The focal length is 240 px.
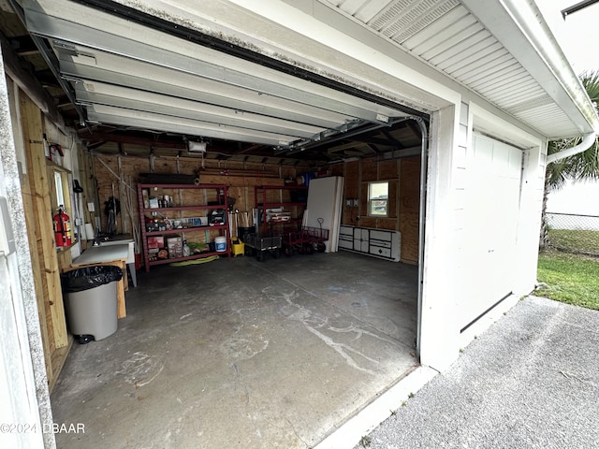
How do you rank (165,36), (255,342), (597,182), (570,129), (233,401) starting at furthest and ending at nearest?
(597,182) > (570,129) > (255,342) > (233,401) > (165,36)

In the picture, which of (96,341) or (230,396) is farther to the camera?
(96,341)

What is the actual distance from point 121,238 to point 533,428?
585 centimetres

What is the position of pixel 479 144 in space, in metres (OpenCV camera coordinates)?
(1.80, -0.80, 2.44)

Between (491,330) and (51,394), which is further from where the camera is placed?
(491,330)

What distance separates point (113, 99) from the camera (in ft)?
7.78

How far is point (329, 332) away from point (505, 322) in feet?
7.17

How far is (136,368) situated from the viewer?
2.18 metres

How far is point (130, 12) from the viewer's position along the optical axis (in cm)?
96

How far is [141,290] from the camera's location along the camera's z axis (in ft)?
13.3

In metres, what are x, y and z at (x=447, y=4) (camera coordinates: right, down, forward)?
(0.68, -1.01, 1.12)

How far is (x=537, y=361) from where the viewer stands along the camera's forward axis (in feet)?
7.39

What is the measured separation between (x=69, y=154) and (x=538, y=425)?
19.4 feet

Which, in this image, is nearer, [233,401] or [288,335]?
[233,401]

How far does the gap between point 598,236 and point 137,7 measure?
10567 mm

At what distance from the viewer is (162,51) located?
5.13ft

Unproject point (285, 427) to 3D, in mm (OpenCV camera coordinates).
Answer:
(-89, 1338, 1604)

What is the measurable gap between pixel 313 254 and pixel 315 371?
4411 millimetres

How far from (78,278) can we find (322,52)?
2974 millimetres

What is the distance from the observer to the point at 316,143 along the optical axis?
4.23 metres

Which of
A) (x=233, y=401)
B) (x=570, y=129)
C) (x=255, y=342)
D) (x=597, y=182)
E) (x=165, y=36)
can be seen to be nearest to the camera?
(x=165, y=36)

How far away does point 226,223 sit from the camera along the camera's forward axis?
20.3 feet

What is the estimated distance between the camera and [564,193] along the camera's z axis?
655cm
